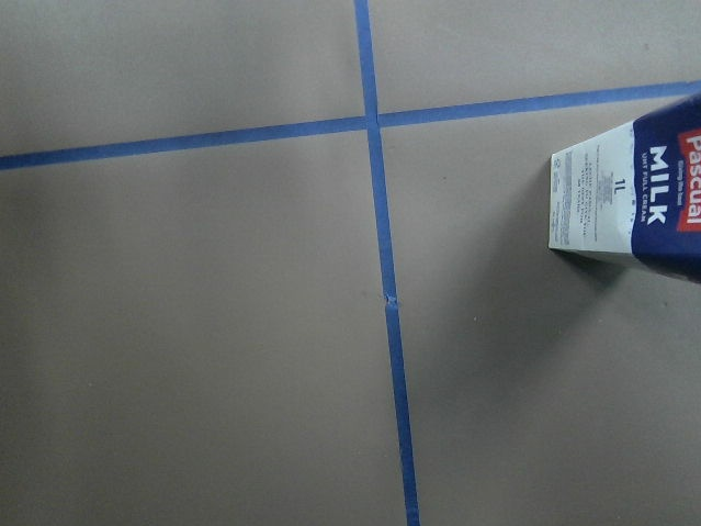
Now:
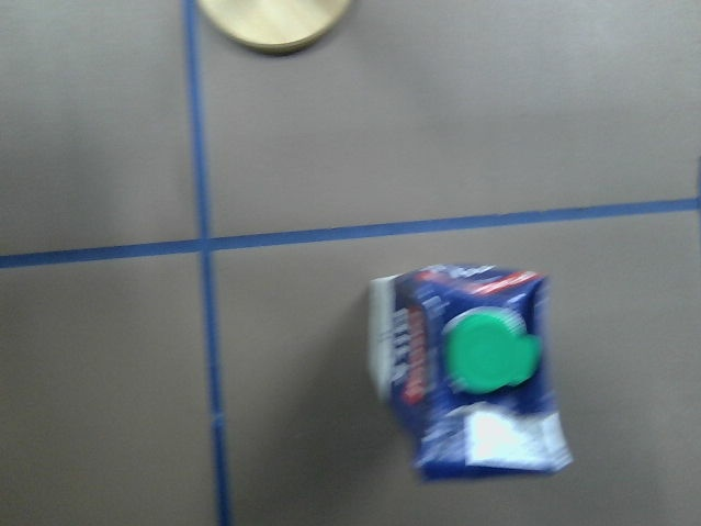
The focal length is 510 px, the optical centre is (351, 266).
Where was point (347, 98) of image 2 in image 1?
out of view
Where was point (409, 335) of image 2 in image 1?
[694, 159]
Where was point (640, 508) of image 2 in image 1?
out of view
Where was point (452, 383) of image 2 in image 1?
out of view
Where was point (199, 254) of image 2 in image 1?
[365, 131]
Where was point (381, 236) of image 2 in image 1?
[559, 108]
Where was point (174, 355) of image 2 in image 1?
[344, 238]
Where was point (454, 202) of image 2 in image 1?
[638, 69]
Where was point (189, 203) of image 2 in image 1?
[355, 77]
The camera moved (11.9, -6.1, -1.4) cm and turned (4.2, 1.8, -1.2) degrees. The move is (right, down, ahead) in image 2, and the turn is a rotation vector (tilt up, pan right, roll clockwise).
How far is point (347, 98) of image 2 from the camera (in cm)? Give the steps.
Match in image 1: out of view, so can't triangulate
Depth ≈ 39.9 cm
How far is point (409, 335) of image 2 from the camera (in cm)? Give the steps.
Match in image 1: (694, 159)
Lens distortion: small
Corrected for the turn = (694, 159) rotated by (-4.2, -1.8, 1.2) degrees = (669, 206)
Parallax in x = 669 − 409 = 260 px
Pixels from centre = 669 − 351 = 318 px
Depth = (focal length × move right − pixels from centre × move ahead) ÷ parallax = (510 × 11.9 − 318 × (-1.4)) ÷ 260 = (6069 − (-445.2)) ÷ 260 = 6514.2 ÷ 260 = 25.1 cm
